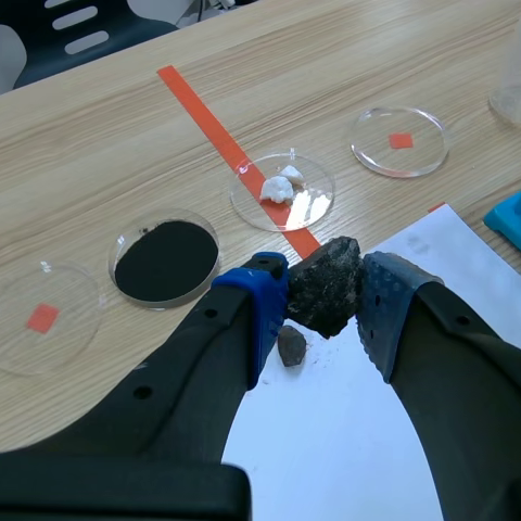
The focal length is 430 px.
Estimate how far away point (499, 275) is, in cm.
31.9
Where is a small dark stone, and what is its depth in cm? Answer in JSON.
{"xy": [292, 345], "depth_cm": 27.8}
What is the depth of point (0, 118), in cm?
43.4
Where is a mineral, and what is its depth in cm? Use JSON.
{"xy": [326, 280], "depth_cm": 13.7}
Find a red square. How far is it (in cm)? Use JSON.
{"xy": [38, 317], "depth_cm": 31.3}
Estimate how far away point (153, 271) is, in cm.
32.7
